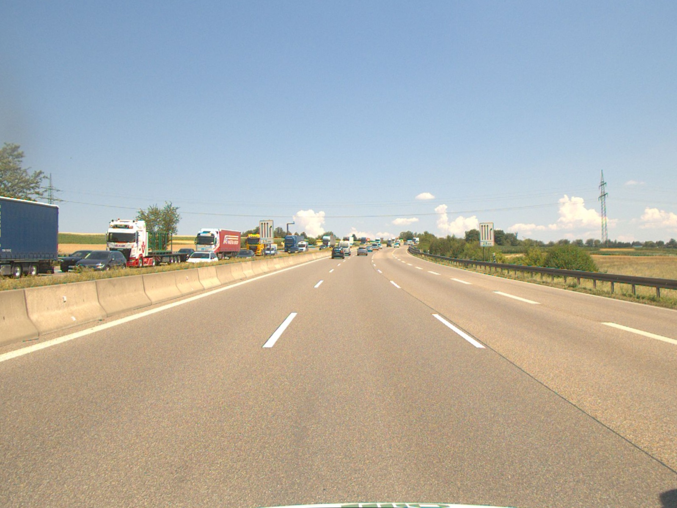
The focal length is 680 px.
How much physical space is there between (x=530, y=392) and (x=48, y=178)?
74.0 meters

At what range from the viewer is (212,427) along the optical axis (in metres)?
6.04

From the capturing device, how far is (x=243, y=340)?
11942mm

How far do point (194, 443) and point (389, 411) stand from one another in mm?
1980

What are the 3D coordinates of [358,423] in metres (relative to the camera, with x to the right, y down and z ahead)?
(0.18, 1.47, 6.20)

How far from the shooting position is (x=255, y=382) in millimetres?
8226

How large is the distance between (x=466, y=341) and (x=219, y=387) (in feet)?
18.3

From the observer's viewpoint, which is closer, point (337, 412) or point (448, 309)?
point (337, 412)

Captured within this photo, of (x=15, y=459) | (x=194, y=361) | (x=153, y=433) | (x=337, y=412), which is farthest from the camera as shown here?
(x=194, y=361)

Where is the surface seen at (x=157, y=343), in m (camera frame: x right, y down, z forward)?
(-3.01, 1.42, 11.47)

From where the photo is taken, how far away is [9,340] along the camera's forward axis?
11.1m

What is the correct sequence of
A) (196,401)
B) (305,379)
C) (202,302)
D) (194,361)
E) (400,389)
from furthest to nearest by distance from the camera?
1. (202,302)
2. (194,361)
3. (305,379)
4. (400,389)
5. (196,401)

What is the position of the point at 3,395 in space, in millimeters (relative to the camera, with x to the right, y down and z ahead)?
(-3524, 1421, 7307)

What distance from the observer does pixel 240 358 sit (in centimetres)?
988

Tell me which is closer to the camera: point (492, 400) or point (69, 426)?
point (69, 426)

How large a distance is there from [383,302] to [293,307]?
11.0 feet

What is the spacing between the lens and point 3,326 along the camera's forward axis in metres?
11.2

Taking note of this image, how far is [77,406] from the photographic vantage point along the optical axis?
686 cm

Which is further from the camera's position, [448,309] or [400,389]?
[448,309]

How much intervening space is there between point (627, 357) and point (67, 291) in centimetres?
1058

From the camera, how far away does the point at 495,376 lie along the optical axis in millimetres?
8658

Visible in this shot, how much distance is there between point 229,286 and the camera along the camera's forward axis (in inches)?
1146

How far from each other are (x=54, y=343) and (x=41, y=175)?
2607 inches
